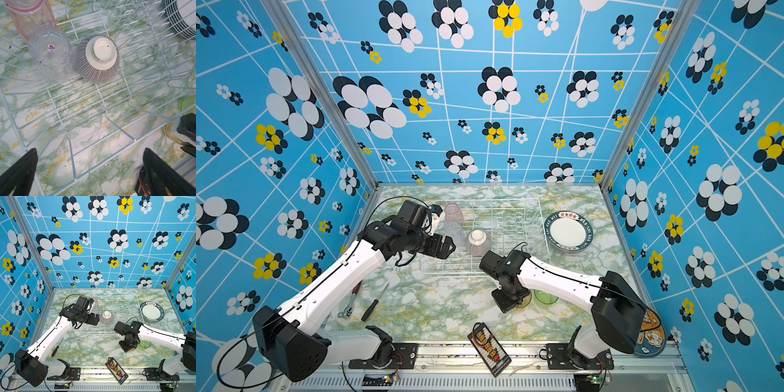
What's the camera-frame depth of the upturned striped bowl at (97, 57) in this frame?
About 21.7 cm.
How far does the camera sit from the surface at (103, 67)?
About 23.3 cm.
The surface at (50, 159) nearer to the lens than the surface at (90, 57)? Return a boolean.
False
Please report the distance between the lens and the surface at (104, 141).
About 30.5 cm.
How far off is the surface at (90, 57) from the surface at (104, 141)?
About 20.6 cm.
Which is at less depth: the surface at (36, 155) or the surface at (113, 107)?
The surface at (36, 155).
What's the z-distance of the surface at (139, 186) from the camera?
About 31.8 cm.
